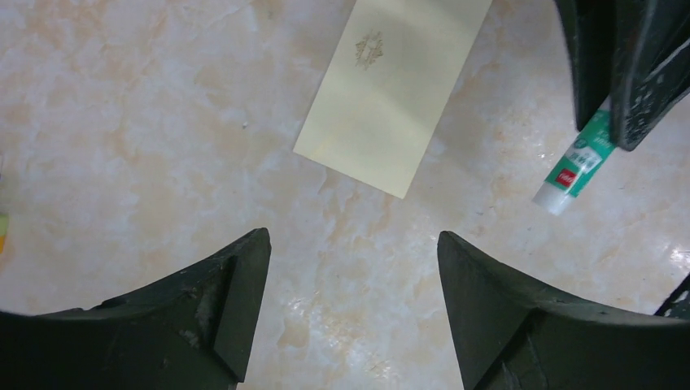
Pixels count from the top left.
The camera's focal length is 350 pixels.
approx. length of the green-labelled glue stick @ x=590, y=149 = 0.056 meters
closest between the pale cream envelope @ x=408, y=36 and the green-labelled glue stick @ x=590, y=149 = the green-labelled glue stick
